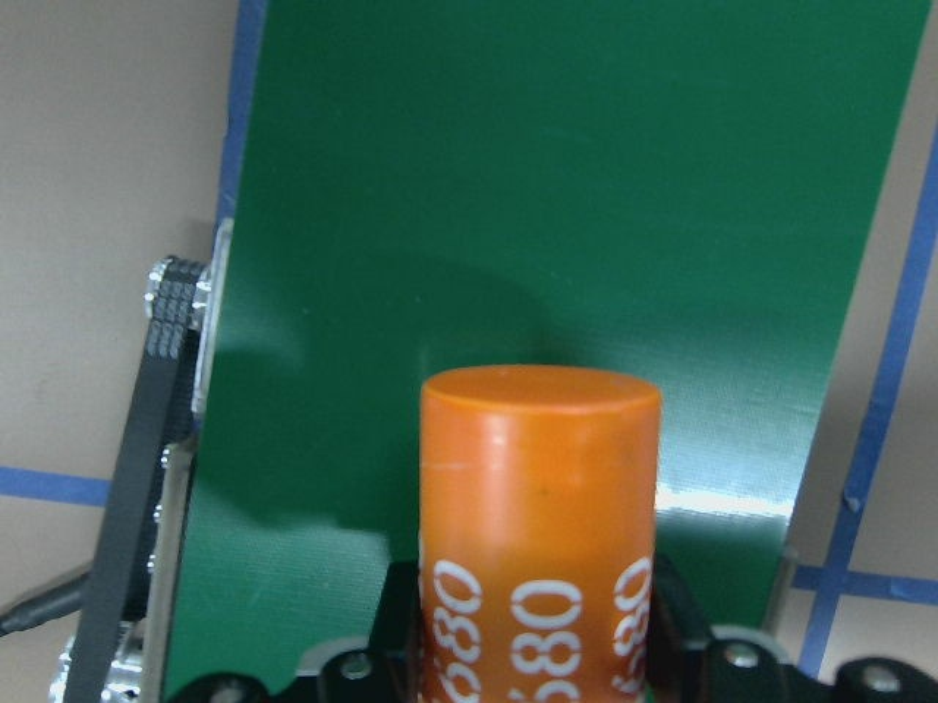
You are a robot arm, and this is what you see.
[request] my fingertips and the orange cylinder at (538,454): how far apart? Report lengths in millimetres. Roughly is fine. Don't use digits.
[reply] Sixty-one millimetres.
